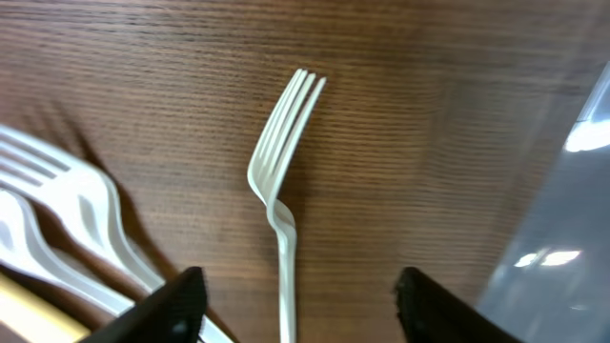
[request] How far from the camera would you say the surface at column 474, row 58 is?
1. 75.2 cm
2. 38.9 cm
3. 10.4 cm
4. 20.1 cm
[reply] 3
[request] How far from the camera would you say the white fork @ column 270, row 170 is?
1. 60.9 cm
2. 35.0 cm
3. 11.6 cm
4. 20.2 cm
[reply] 3
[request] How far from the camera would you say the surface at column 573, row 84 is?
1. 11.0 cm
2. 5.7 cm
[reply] 1
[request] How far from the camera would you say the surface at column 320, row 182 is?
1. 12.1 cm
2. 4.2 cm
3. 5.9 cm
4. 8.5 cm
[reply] 1
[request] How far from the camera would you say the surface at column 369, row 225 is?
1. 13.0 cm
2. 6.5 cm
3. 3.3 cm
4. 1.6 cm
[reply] 1
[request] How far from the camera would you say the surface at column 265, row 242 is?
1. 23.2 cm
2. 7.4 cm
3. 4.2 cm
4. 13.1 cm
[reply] 4
